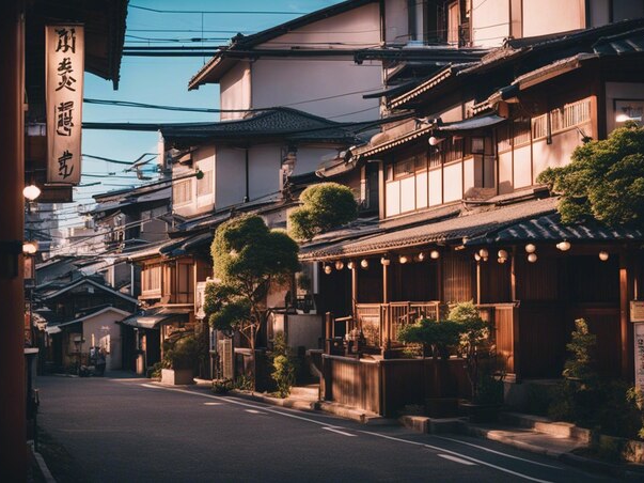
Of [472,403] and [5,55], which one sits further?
[472,403]

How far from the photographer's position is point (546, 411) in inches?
908

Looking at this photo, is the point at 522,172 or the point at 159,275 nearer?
the point at 522,172

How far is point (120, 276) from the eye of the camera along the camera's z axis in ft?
260

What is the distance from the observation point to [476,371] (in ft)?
80.5

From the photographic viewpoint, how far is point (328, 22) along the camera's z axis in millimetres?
58189

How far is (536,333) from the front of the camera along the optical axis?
25.0 meters

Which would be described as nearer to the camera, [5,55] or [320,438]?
[5,55]

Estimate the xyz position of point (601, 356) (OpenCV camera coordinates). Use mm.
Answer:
(6418, 2633, 24054)

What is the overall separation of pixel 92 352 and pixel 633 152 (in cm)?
4777

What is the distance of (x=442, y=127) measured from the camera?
30216 millimetres

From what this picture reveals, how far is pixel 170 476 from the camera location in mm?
16679

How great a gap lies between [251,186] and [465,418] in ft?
115

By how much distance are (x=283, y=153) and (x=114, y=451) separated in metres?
38.1

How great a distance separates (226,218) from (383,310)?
2529cm

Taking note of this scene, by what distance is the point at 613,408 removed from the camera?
19.7 m

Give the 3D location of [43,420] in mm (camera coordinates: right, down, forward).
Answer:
(-7167, 4599, 26912)

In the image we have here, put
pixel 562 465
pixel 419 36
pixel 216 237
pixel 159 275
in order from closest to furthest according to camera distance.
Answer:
1. pixel 562 465
2. pixel 216 237
3. pixel 419 36
4. pixel 159 275

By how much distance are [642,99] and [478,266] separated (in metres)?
5.57

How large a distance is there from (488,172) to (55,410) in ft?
47.0

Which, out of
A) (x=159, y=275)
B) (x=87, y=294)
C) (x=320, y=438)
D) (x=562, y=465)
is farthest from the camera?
(x=87, y=294)

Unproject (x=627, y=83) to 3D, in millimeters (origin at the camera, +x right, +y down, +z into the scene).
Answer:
(7101, -3662, 24385)

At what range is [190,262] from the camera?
58287mm
